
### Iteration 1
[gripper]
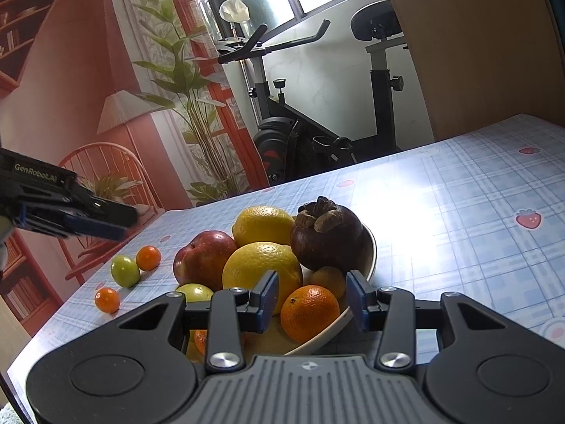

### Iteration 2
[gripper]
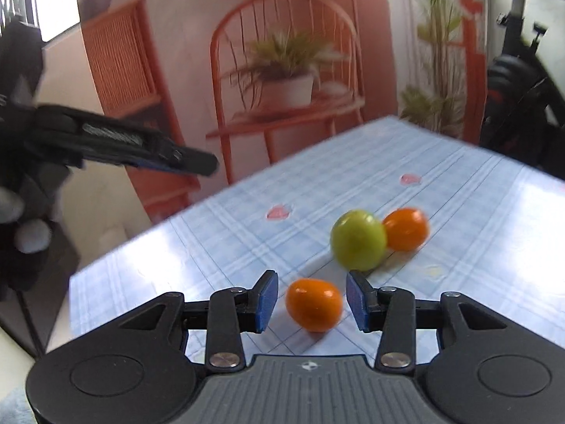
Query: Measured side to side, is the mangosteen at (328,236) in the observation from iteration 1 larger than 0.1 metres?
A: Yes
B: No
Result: B
